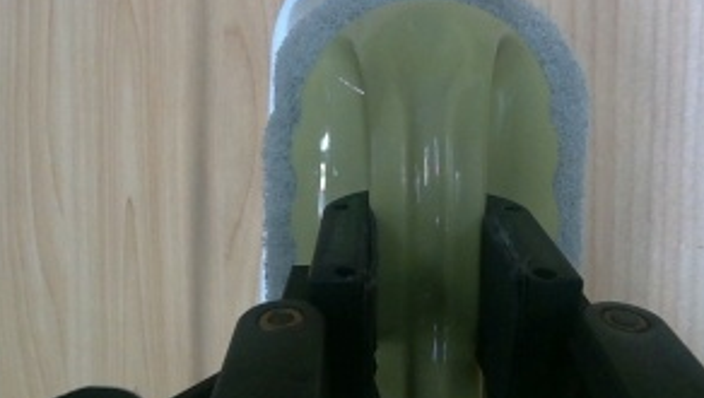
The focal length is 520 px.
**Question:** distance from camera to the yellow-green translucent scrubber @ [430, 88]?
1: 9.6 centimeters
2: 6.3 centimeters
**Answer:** 1

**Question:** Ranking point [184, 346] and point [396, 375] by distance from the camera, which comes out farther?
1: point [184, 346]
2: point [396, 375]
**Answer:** 1

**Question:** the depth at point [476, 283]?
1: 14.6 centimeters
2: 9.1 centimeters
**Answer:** 2

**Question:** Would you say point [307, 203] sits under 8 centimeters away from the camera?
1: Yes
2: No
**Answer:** 2

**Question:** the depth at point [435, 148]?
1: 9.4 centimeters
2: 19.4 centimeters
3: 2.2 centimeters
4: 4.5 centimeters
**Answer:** 1

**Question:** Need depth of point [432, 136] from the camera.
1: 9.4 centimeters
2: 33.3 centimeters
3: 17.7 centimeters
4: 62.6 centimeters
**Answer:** 1

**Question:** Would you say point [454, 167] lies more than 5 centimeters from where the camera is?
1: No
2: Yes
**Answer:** 2

